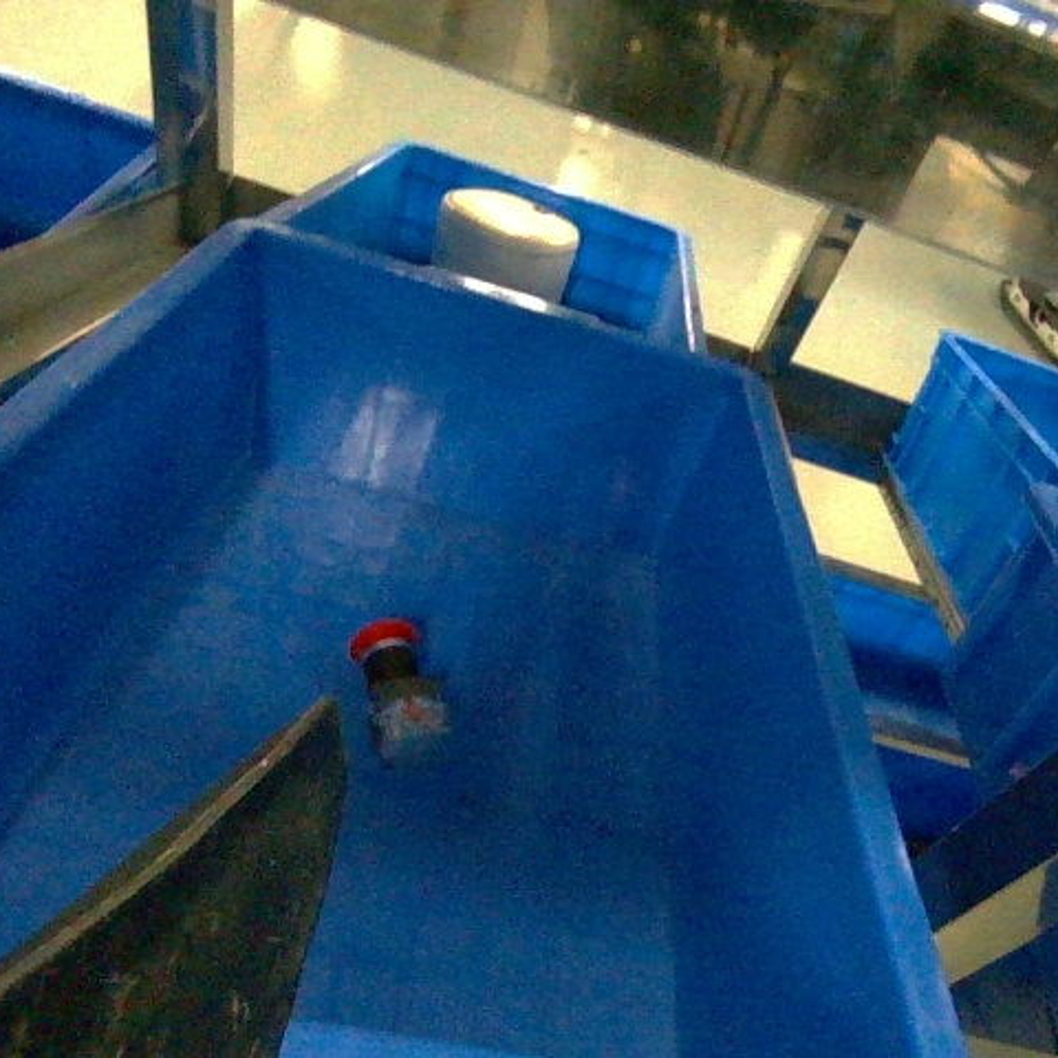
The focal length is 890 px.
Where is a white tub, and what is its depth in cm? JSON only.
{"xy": [512, 241], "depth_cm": 86.5}
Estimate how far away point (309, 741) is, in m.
0.092
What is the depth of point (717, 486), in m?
0.582
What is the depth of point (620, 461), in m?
0.638
